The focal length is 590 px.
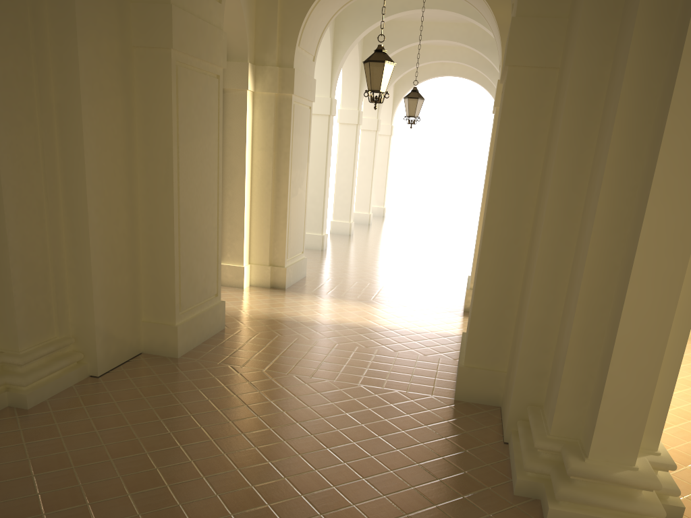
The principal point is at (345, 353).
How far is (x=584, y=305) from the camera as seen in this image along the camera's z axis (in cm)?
466

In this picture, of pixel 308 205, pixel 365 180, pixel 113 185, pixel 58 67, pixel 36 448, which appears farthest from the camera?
pixel 365 180

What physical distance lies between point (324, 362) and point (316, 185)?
9652 mm

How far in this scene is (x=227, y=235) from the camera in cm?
1128

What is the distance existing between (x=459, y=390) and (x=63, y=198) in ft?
15.7

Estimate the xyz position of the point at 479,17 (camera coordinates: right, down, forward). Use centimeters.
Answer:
(323, -810, 1423)

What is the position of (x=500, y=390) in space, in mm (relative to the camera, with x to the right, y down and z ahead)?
(1775, 431, 6774)

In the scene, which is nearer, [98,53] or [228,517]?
[228,517]

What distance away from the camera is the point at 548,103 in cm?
585

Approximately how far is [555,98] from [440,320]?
4.98 metres

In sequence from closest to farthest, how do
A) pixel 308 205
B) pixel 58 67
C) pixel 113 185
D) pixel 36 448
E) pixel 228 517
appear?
pixel 228 517 → pixel 36 448 → pixel 58 67 → pixel 113 185 → pixel 308 205

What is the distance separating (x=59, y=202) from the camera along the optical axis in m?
6.16

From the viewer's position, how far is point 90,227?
20.5 ft

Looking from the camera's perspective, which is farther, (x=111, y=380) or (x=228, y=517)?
(x=111, y=380)

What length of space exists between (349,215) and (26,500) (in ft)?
55.5

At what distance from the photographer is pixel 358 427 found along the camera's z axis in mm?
6021

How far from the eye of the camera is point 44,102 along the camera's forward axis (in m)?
5.75

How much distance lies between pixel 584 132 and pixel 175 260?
4.73 metres

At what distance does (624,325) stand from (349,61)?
1669cm

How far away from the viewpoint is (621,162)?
4.30 meters

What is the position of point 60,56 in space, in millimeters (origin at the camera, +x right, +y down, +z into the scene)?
(-2764, -2873, 5729)

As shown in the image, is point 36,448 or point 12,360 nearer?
point 36,448

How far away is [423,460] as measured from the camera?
215 inches
